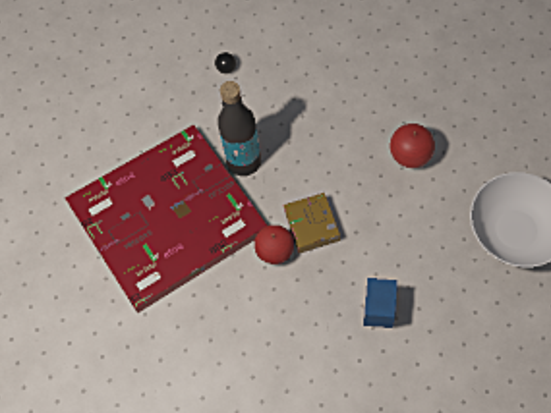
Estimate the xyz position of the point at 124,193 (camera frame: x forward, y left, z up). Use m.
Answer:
(1.470, 0.249, 0.021)

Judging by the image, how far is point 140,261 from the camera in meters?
1.417

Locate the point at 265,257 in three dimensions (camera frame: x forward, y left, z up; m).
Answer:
(1.390, 0.014, -0.082)

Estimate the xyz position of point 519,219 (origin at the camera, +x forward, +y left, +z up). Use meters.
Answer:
(1.431, -0.412, -0.022)

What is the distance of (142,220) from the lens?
144.7 cm

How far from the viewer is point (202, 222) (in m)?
1.439

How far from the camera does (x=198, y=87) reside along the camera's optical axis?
62.30 inches

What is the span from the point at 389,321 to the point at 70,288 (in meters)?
0.516

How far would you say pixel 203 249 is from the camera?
1.419m

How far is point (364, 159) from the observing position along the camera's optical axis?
150.1 centimetres

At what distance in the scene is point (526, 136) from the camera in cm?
150.1

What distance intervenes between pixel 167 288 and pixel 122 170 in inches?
8.99

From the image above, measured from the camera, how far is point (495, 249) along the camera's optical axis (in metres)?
1.401

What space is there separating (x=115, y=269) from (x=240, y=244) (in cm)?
20.2

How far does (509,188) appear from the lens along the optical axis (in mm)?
1434
